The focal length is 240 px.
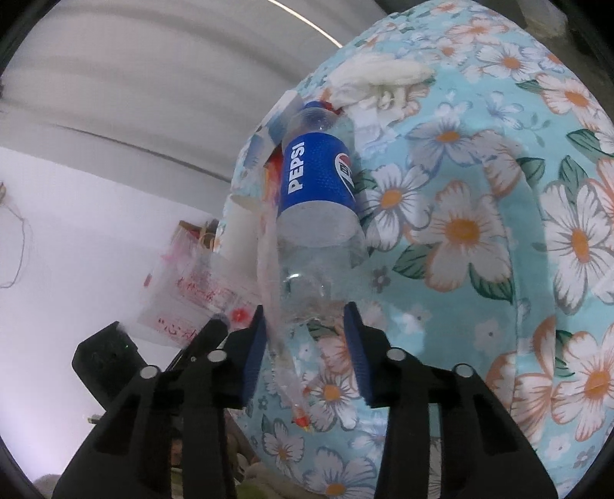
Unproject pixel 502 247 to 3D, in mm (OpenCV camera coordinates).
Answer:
(106, -3, 94)

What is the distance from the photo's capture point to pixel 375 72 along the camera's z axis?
0.147 m

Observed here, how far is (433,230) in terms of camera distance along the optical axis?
12.9 centimetres

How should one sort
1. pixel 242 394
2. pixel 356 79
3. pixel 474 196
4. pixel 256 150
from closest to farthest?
1. pixel 242 394
2. pixel 474 196
3. pixel 356 79
4. pixel 256 150

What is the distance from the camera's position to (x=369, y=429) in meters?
0.124

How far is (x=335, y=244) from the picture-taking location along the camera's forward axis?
137 millimetres

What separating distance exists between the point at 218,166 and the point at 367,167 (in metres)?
1.345

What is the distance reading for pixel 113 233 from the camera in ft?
3.915

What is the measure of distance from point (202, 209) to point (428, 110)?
1.306 meters

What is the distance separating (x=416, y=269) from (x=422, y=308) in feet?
0.080

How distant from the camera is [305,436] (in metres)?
0.158

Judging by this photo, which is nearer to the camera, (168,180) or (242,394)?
(242,394)

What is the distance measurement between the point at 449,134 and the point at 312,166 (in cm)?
10.5

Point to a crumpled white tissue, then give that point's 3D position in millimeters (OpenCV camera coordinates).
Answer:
(384,77), at (65, -144, 146)

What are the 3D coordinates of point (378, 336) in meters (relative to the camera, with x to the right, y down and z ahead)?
(0.030, 0.034, 0.090)

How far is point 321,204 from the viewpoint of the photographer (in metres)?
0.146

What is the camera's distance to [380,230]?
162 mm

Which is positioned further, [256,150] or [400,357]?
[256,150]
